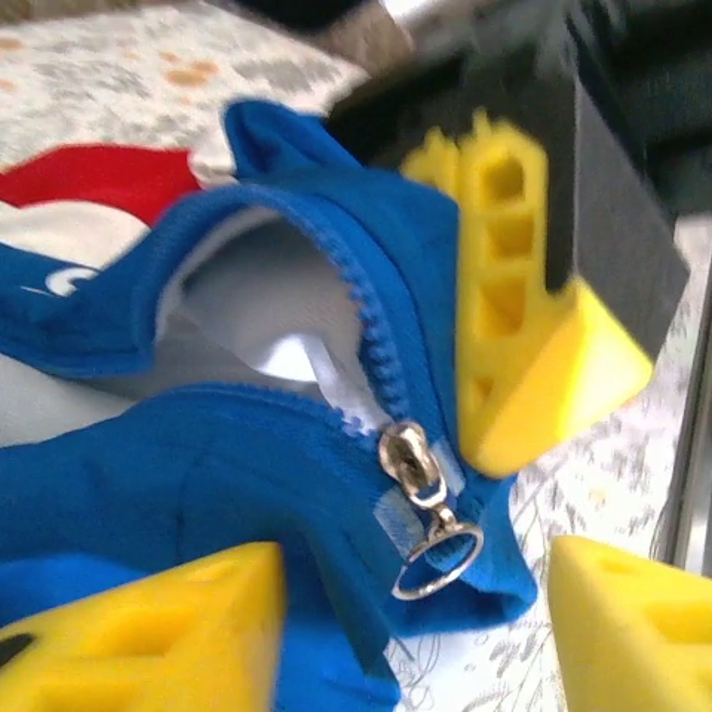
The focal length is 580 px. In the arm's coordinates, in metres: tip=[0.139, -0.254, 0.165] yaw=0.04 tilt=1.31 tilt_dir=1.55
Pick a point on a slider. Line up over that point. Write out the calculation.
Slider: at (410, 460)
Going straight down, the gripper lands at: (416, 568)
Gap right in the image: about -0.004 m
Gap up in the image: about 0.012 m
Image right, in the arm's axes = (cos(yaw), sin(yaw)) = (cos(0.04), sin(0.04)) = (0.999, 0.040)
Image up, in the arm's axes = (-sin(yaw), cos(yaw)) = (-0.040, 0.999)
Move = gap right * image right + gap up * image up = -0.004 * (0.999, 0.040) + 0.012 * (-0.040, 0.999) = (-0.004, 0.012) m
Goal = tip + move = (0.139, -0.254) + (-0.004, 0.012) = (0.135, -0.242) m
Distance to move = sqrt((-0.004)^2 + 0.012^2) = 0.013 m
Already lined up (within 0.02 m)? 0.013 < 0.02, so yes
